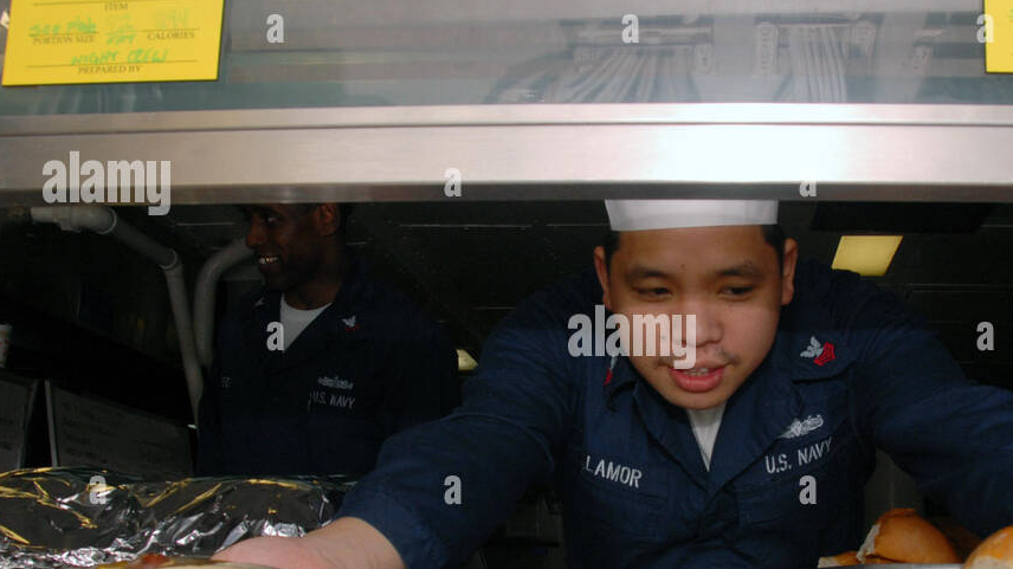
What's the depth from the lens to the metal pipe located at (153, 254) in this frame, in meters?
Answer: 2.18 meters
